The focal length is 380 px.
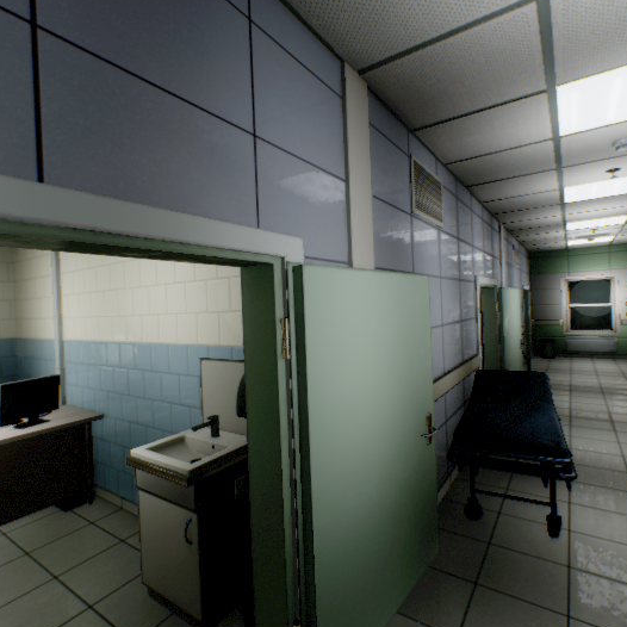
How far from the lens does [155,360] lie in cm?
328

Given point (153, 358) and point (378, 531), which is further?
point (153, 358)

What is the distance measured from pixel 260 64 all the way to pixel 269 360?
130cm

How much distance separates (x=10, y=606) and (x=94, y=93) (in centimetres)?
318

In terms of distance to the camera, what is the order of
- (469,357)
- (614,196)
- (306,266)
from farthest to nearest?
(614,196) → (469,357) → (306,266)

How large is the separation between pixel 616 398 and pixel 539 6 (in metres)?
7.32

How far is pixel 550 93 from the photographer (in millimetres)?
2738

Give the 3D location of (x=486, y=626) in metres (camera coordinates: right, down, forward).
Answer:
(0.99, 1.79, 2.24)

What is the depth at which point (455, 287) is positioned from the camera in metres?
4.42

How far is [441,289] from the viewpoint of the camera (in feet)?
12.9

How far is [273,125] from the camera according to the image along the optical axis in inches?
67.2

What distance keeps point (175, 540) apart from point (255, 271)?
173cm

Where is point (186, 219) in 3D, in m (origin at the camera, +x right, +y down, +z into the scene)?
(-0.43, -0.31, 1.26)

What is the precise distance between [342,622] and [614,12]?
3.33 meters

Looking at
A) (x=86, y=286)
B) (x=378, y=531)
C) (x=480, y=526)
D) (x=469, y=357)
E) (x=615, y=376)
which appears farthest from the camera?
(x=615, y=376)

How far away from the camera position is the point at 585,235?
892 centimetres

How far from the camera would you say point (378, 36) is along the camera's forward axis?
203cm

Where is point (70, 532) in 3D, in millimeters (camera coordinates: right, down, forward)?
(-2100, 1887, 3250)

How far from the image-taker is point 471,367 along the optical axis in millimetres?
4747

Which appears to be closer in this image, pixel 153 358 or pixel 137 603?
pixel 137 603

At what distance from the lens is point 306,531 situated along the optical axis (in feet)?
5.70

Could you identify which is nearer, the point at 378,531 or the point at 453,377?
the point at 378,531

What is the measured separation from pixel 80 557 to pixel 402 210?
3688 millimetres
